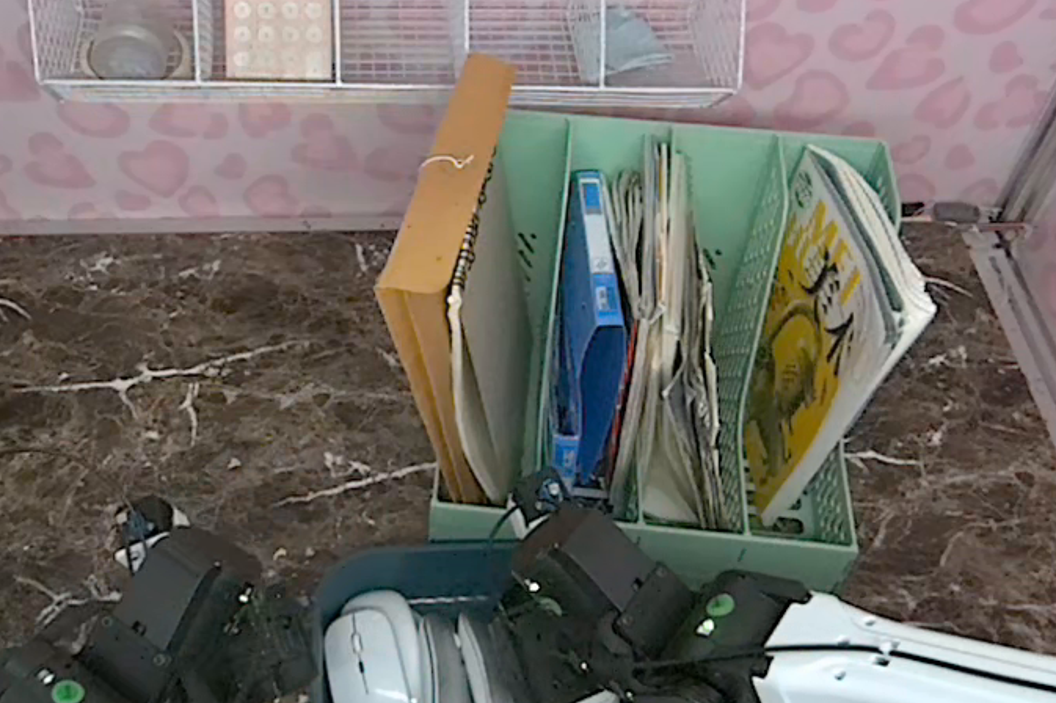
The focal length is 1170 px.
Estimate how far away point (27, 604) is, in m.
0.964
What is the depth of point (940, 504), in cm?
101.4
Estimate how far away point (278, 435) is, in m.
1.067
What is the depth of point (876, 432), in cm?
106.1
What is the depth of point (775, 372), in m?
0.988
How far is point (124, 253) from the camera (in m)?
1.216
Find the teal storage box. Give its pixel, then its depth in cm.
(422, 568), 95.1 cm
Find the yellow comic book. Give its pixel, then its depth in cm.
(857, 291), 84.4 cm
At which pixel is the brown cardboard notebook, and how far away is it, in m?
(415, 289), 0.734 m
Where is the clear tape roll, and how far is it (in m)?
(112, 50), 0.985 m
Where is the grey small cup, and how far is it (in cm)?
(619, 40), 102.8 cm
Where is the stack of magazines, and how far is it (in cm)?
(672, 281), 89.4 cm
